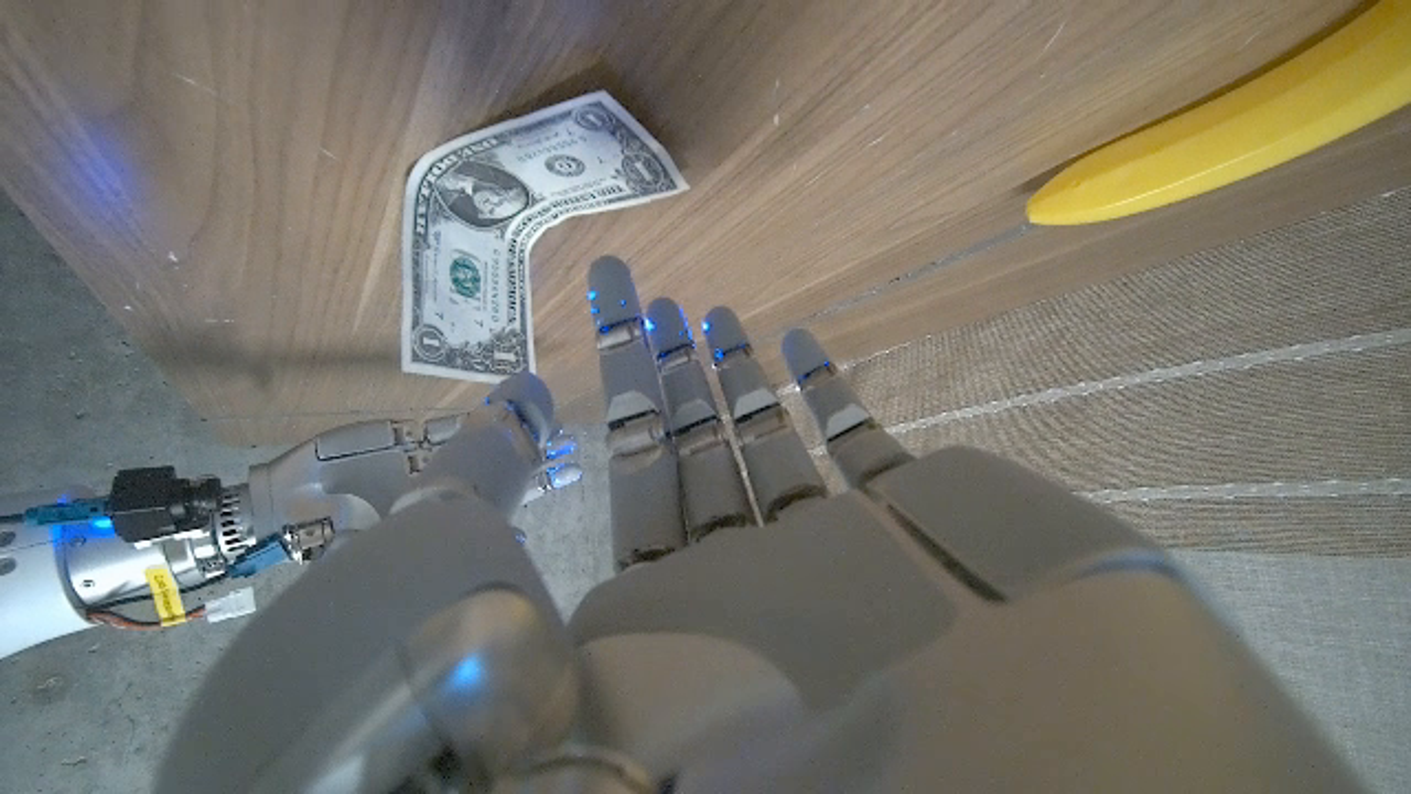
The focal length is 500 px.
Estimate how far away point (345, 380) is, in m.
0.47
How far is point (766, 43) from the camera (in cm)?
15.7
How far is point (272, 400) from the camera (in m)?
0.51
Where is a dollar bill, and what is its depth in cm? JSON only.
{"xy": [569, 162], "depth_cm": 19.5}
